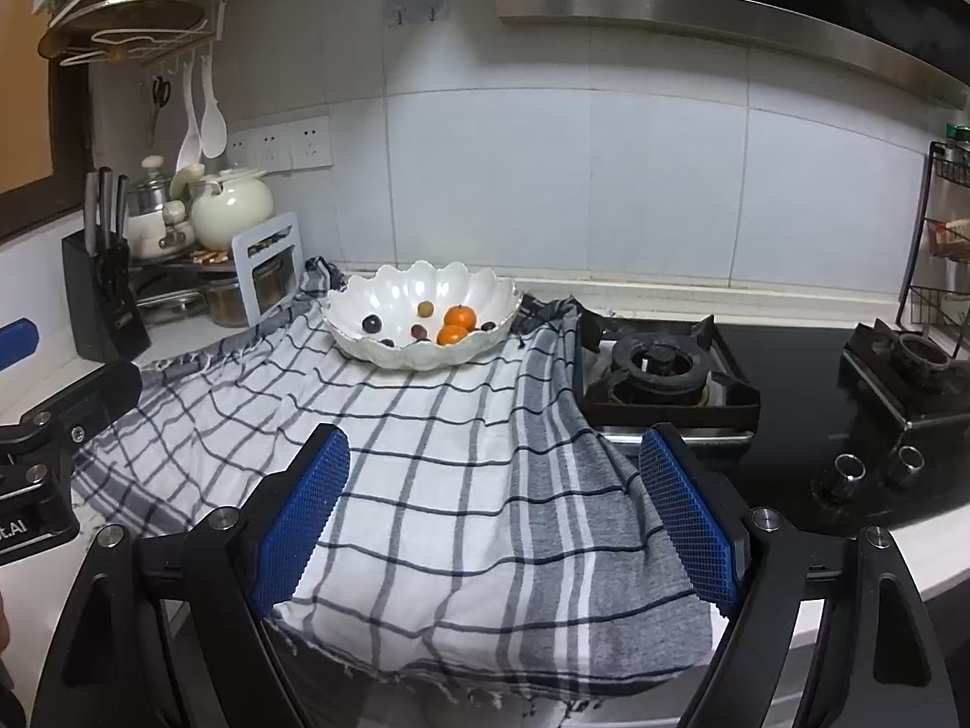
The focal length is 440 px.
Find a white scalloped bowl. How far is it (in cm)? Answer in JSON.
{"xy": [390, 294], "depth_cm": 70.9}
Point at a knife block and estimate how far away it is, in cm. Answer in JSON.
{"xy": [116, 340], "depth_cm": 53.0}
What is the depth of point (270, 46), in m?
0.64
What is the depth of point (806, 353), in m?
0.56
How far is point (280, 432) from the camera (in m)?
0.42
